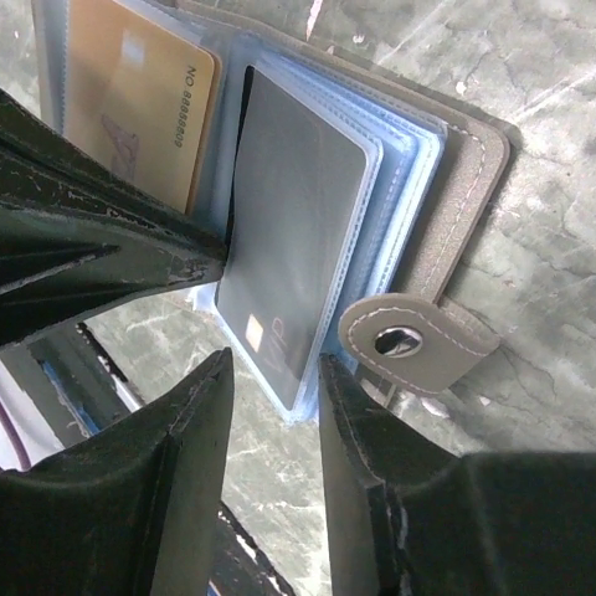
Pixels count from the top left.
To center on the thin credit card located at 139,73, the arm must translate left.
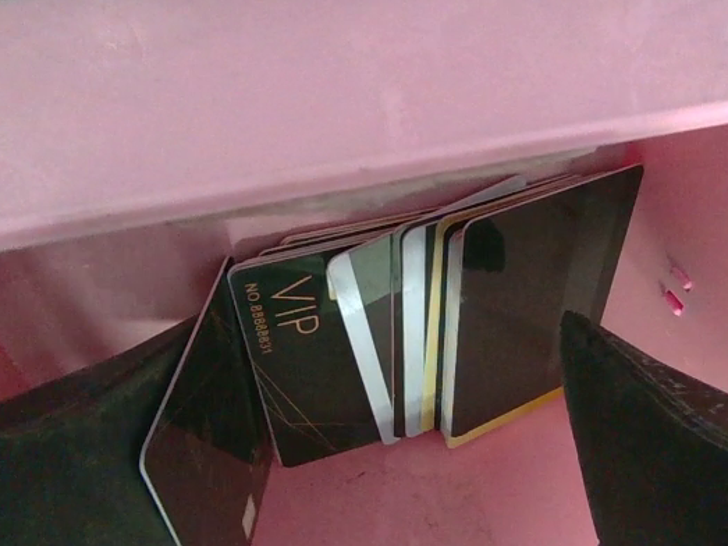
To center on the pink box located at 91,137, the arm must translate left.
